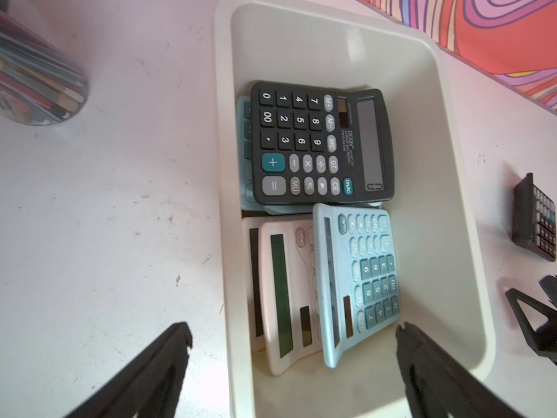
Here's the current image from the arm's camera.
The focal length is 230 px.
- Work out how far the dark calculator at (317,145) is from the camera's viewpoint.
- Roughly 23.7 cm.
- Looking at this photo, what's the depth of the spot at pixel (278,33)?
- Looks like 19.5 cm.
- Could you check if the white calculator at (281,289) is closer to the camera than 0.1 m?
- nope
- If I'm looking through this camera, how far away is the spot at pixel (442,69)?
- I'd say 21.7 cm.
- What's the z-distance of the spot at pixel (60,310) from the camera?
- Roughly 23.5 cm.
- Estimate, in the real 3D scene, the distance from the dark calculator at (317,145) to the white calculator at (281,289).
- approx 13.7 cm
